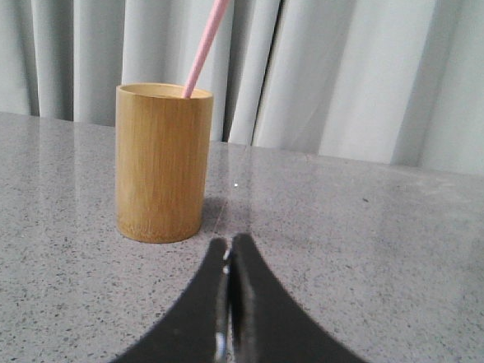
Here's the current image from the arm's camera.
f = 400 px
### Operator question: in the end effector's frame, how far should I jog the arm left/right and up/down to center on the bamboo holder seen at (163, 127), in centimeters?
Move the gripper 5.6 centimetres to the left and 2.0 centimetres down.

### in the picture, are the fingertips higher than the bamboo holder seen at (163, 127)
No.

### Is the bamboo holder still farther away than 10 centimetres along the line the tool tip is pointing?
Yes

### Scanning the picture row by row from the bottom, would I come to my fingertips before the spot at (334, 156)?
Yes.

